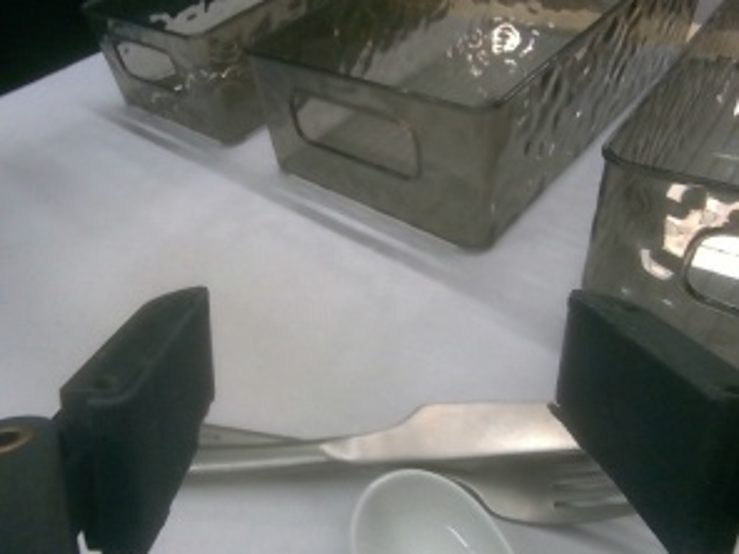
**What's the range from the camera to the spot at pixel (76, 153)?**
39.2 centimeters

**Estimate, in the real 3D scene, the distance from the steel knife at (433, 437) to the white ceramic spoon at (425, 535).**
3.2 centimeters

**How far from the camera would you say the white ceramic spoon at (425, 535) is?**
16.5 centimeters

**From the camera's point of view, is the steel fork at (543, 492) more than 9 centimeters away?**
yes

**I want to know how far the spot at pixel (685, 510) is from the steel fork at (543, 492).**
11.4 centimeters

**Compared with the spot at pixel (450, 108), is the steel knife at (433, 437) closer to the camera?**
yes

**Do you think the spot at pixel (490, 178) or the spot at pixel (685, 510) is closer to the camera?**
the spot at pixel (685, 510)

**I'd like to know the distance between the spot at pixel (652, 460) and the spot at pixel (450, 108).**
16.9 centimeters

